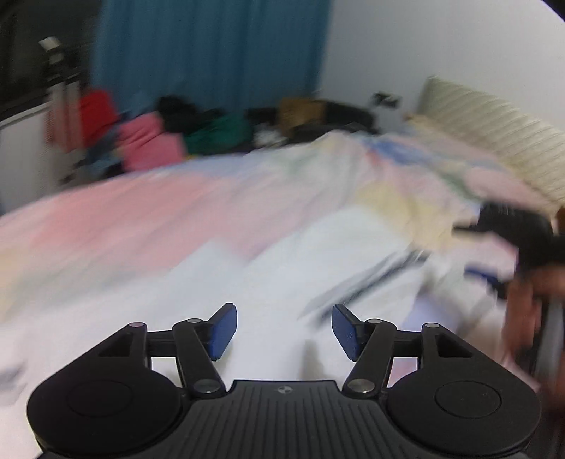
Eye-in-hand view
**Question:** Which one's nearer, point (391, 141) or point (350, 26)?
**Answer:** point (391, 141)

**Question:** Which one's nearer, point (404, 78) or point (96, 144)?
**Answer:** point (96, 144)

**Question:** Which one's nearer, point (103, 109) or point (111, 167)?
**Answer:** point (103, 109)

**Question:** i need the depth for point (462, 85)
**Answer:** 1.008 m

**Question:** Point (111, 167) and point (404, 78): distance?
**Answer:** 1.795 m

